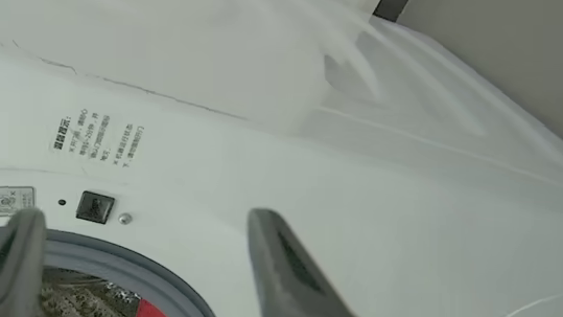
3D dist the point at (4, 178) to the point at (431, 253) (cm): 31
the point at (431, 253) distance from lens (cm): 41
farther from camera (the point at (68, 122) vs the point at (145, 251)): point at (145, 251)
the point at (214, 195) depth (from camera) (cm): 33
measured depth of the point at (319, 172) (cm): 34
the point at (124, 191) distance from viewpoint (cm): 33
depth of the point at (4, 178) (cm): 30
